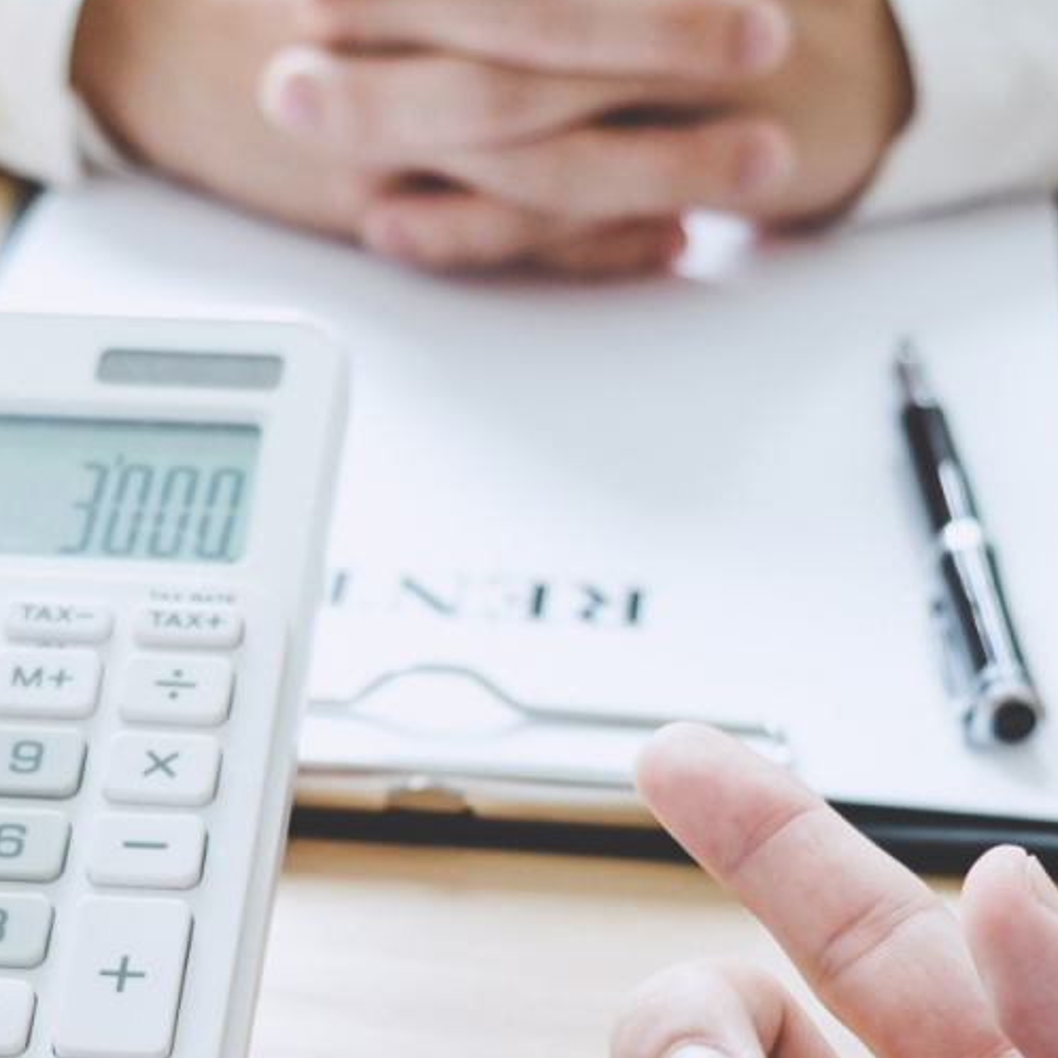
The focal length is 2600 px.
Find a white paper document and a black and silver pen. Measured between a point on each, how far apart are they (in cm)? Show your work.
White paper document: pixel (657, 496), depth ~ 53.9 cm
Black and silver pen: pixel (967, 574), depth ~ 50.4 cm
Offset in the image plane ~ 5.9 cm
Depth offset = 53.9 - 50.4 = 3.5 cm
Total distance = sqrt(offset in the image plane**2 + depth offset**2) = sqrt(5.9**2 + 3.5**2) = 6.9 cm
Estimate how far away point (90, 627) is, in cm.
45.2
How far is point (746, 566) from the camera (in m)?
0.522
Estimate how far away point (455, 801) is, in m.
0.475
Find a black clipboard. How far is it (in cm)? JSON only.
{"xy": [878, 825], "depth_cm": 46.7}
